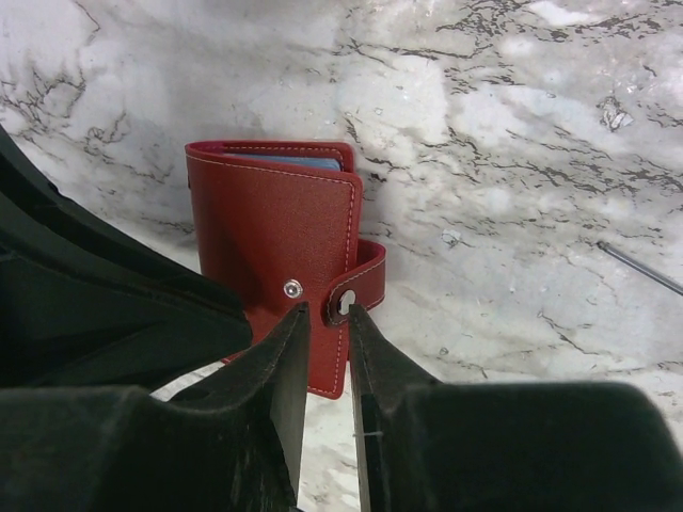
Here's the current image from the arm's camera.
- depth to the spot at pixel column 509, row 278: 17.0 centimeters
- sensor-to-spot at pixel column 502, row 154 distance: 15.3 centimeters
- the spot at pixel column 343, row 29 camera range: 15.1 centimeters
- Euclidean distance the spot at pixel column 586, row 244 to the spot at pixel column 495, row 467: 15.2 centimeters
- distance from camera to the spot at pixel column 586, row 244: 15.6 centimeters
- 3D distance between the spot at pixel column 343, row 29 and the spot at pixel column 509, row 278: 11.6 centimeters
